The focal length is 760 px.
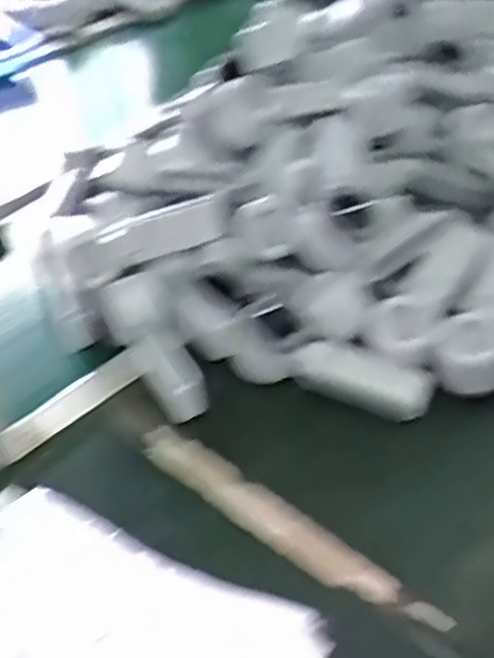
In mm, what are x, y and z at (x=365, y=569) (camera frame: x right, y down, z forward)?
(85, 172, 538)

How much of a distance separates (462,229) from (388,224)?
0.074 meters

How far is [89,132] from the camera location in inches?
41.69

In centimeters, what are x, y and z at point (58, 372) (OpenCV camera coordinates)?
(-18.3, 4.2, 71.9)

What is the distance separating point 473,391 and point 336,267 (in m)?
0.160

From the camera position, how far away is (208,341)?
2.241ft

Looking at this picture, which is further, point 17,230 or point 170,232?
point 17,230

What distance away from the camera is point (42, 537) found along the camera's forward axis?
0.482 m

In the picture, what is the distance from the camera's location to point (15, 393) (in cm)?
71.4

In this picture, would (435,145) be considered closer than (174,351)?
No

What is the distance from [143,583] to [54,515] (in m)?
0.083

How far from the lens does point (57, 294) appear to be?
726 millimetres

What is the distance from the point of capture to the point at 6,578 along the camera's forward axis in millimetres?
456

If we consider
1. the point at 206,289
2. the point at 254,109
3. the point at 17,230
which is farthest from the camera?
the point at 17,230

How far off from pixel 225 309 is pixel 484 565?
301 mm

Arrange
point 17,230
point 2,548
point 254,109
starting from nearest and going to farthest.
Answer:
1. point 2,548
2. point 254,109
3. point 17,230

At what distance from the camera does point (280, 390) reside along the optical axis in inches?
26.15

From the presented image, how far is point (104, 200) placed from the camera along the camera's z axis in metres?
0.804

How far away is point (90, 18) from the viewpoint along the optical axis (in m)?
1.441

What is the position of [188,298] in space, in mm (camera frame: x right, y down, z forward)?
(-55, -28, 707)

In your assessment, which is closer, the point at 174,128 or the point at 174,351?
the point at 174,351

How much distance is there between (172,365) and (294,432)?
12.0 centimetres

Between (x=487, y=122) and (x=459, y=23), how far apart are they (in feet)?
0.853
